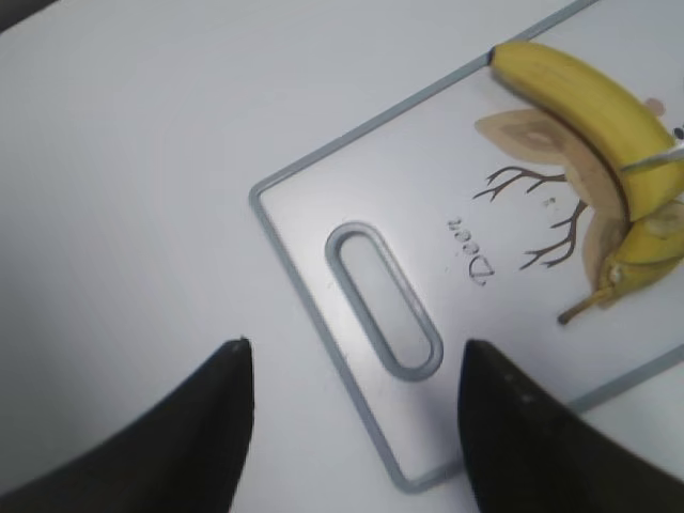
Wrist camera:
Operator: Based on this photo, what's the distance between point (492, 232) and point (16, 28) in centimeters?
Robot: ~40.1 centimetres
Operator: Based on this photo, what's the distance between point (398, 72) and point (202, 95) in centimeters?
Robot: ~14.3 centimetres
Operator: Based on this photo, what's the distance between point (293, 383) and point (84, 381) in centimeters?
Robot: ~14.5 centimetres
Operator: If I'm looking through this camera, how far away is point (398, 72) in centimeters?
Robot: Approximately 36.7 centimetres.
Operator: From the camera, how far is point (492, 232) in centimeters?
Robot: Close to 33.2 centimetres.
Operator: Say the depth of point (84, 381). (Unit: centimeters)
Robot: Looks like 36.0 centimetres.
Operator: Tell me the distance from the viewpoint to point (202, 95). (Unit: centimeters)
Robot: Roughly 38.6 centimetres from the viewpoint.
